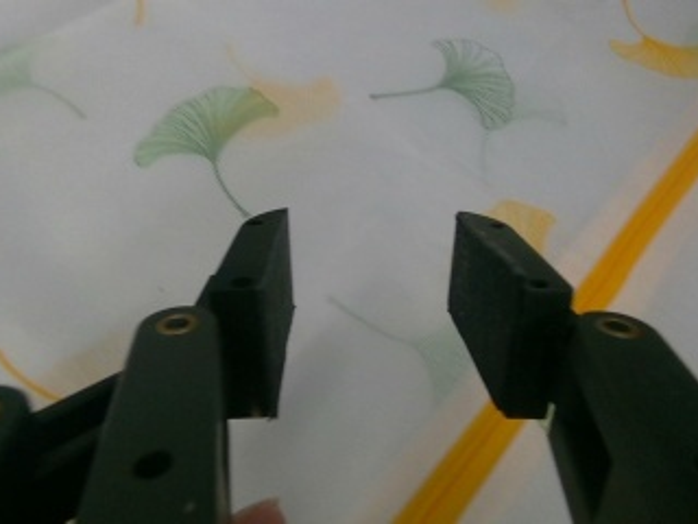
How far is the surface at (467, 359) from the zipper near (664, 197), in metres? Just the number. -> 0.099
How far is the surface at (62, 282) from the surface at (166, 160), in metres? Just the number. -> 0.056
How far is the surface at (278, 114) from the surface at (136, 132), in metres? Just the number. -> 0.055
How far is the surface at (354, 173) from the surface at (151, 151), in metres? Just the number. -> 0.076
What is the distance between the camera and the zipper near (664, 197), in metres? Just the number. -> 0.172
